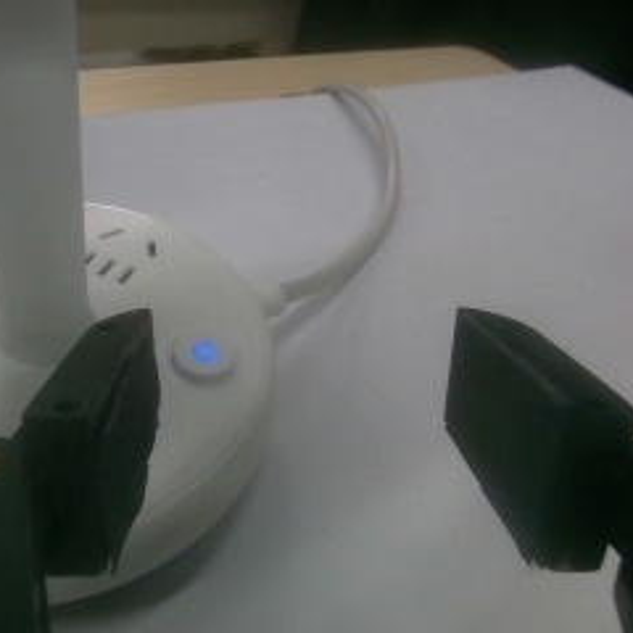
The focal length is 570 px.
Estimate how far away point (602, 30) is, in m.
0.664
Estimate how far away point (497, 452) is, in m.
0.086
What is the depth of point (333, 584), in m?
0.138
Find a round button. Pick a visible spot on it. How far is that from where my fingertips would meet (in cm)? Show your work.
Where the fingertips would meet: pixel (297, 354), depth ≈ 11.4 cm
Round button: pixel (204, 352), depth ≈ 14.3 cm
Forward = object depth - fingertip depth = 14.3 - 11.4 = 2.9 cm
Right of the fingertips ≈ -2.0 cm
Down from the fingertips ≈ 0.1 cm
Total distance = √(forward² + right² + down²) = √(2.9² + (-2.0)² + 0.1²) = 3.5 cm
